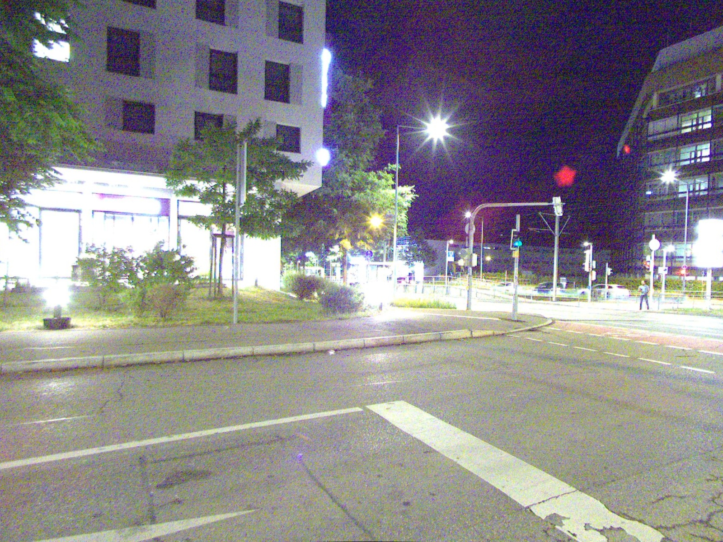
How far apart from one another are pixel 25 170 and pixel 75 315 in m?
3.71

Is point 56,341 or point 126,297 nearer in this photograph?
point 56,341

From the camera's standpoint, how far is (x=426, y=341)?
914cm

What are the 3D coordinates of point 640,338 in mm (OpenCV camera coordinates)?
(6714, 1552, 10542)

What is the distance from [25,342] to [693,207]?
65.3 metres

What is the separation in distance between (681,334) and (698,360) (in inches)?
163

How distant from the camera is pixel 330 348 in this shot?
26.7 feet

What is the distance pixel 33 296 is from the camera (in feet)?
39.8

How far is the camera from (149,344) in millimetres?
7060

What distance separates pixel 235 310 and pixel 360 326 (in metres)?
3.75

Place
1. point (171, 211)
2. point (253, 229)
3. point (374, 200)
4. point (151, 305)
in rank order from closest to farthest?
point (151, 305)
point (253, 229)
point (171, 211)
point (374, 200)

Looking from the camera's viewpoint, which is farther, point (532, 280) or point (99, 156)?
point (532, 280)

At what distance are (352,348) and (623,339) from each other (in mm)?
6723

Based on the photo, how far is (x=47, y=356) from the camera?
20.0 ft

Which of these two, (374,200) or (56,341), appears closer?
(56,341)

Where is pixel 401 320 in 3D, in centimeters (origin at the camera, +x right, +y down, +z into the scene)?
(99, 117, 1078)

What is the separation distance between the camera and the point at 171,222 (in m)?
19.7

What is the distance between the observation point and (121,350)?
21.9 ft

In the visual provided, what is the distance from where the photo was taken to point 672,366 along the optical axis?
7299 mm

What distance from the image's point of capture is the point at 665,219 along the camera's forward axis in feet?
183

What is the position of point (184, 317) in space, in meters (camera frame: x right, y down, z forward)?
(-3.82, 0.97, 9.68)

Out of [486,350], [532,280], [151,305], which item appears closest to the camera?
[486,350]

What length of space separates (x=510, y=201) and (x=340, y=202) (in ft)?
41.3
